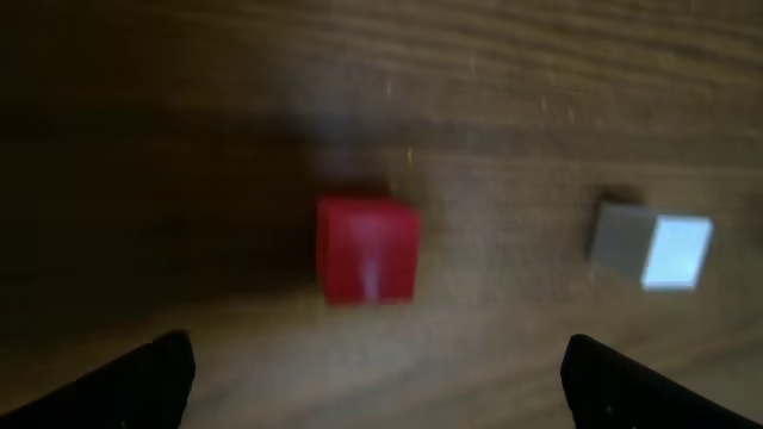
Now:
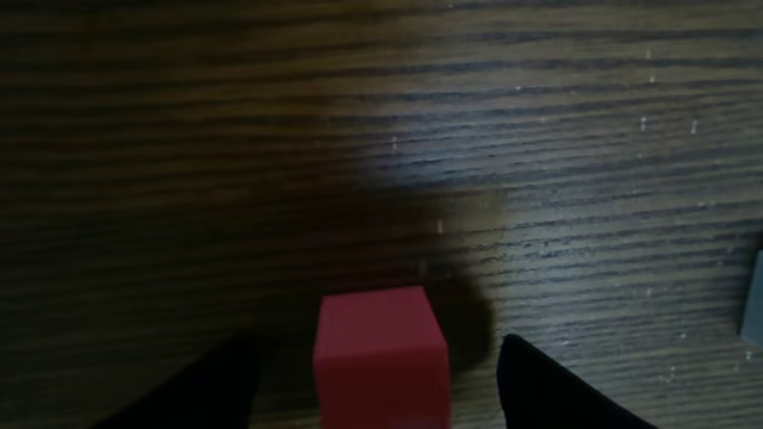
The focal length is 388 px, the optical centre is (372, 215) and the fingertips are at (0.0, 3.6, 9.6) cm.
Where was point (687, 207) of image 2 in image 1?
[564, 167]
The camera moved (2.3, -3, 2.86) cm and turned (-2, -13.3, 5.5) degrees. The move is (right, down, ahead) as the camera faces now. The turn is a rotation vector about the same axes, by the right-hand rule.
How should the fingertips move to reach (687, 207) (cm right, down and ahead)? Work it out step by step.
Same point in image 1: (564, 167)
Lens distortion: small
With the camera's turn undone = (564, 167) rotated by (2, 13.3, -5.5) degrees = (687, 118)
Parallax in y = 118 - 207 = -89 px
Pixels from centre = 118 - 215 = -97 px
Depth = (focal length × move down - pixels from centre × move ahead) / parallax = (388 × (-3) - (-97) × 2.86) / (-89) = (-1164 - (-277.42)) / (-89) = -886.58 / (-89) = 10.0 cm
Right of the camera = (x - centre x) × depth / focal length = (687 - 372) × 10.0 / 388 = 8.1 cm
Down from the camera = (y - centre y) × depth / focal length = (207 - 215) × 10.0 / 388 = -0.2 cm
Offset = (right, down, depth) - fingertips = (8.1, -0.2, 10.0) - (0.0, 3.6, 9.6) = (8.1, -3.8, 0.4) cm
If I closed now, would that point be between the fingertips? no
